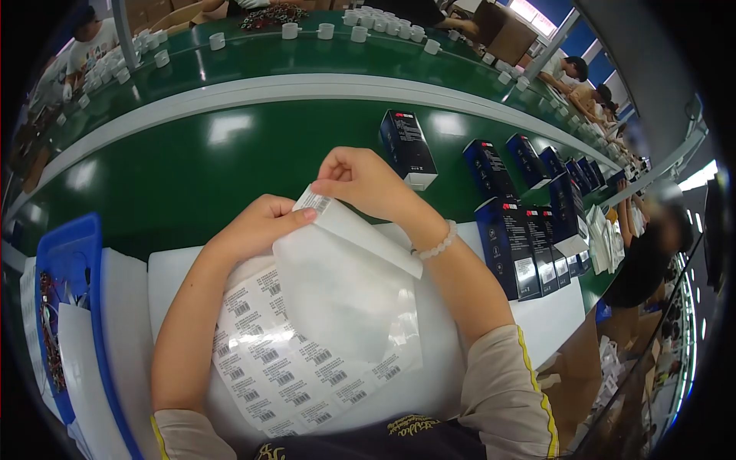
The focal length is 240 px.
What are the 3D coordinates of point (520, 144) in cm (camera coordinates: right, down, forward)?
(47.4, -26.4, 55.6)

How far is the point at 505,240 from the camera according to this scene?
31.6cm

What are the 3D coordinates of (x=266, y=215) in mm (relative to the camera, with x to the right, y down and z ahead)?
(-108, -20, 250)

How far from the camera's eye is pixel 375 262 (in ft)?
0.999

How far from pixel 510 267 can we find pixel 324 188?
0.290 metres

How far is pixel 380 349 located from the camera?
0.257 meters

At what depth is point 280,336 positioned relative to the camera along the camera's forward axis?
24.0 centimetres

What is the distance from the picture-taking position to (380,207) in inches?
9.88

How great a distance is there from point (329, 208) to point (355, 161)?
2.59 inches

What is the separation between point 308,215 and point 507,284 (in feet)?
0.994

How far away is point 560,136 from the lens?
82.9cm

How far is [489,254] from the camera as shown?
34.8cm

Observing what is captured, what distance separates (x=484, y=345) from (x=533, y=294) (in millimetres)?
137

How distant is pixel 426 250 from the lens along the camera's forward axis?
251mm

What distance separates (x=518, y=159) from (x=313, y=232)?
25.43 inches

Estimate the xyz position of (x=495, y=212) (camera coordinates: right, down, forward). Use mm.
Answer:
(212, -32, 333)

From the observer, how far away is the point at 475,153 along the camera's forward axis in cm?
48.7
